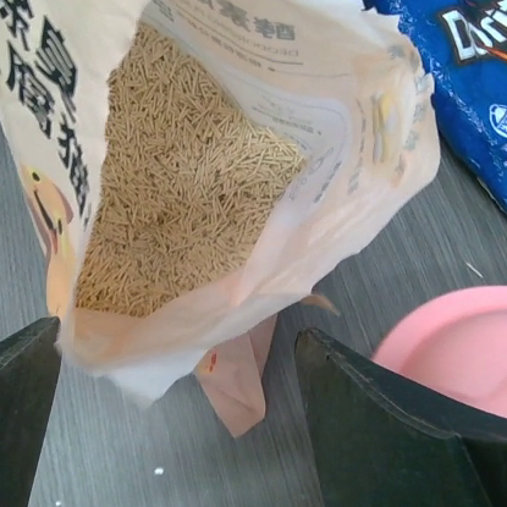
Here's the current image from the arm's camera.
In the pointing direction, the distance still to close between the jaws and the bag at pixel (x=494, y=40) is 251 mm.
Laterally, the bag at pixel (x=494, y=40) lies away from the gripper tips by 214 mm to the right.
